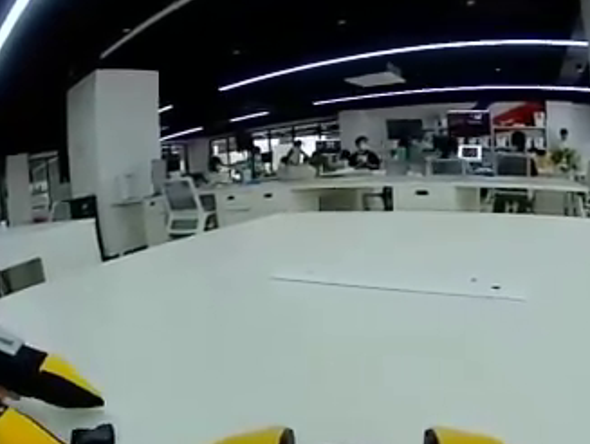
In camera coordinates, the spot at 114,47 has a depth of 3.96 m.
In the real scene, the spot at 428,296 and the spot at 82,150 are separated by 5.16 m, point to point.
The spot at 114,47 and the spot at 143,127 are 1.19 m apart.
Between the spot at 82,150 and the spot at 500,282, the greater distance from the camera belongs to the spot at 82,150.
